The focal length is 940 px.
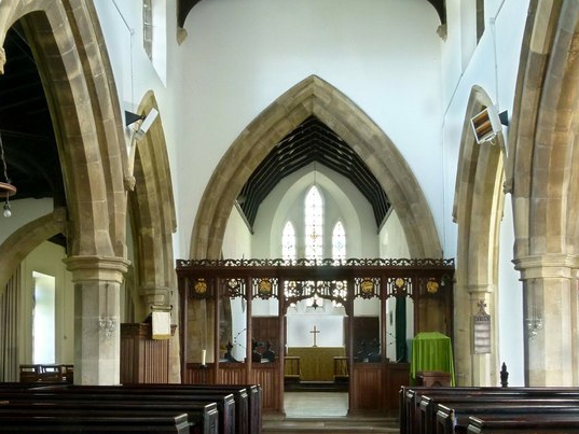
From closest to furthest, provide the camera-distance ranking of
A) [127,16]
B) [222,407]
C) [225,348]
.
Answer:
[222,407] → [127,16] → [225,348]

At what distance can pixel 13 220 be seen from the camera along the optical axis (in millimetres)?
15307

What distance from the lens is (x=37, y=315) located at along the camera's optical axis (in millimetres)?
19838

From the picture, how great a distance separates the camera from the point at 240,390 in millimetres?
7574

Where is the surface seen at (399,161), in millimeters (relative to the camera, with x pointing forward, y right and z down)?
(13943, 1635, -834)

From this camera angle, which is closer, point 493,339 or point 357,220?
point 493,339

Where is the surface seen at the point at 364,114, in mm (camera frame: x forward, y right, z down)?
(14070, 1131, -1535)

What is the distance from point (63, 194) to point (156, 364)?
2405mm

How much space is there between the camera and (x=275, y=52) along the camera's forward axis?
46.9 ft

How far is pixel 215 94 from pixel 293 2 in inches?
74.4

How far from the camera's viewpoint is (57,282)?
20218 millimetres

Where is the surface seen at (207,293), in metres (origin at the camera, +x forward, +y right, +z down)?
(13.57, -1.18, 1.11)

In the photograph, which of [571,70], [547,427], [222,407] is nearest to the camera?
[547,427]

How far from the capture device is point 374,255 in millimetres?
24675

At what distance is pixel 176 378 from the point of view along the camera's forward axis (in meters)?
13.0

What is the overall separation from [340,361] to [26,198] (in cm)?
826

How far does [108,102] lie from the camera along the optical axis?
9.44 m

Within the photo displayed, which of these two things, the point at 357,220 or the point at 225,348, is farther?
the point at 357,220

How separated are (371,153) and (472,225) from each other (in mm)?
2317

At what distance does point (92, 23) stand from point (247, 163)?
18.5 feet

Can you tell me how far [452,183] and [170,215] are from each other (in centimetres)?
398

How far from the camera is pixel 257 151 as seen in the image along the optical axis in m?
14.2
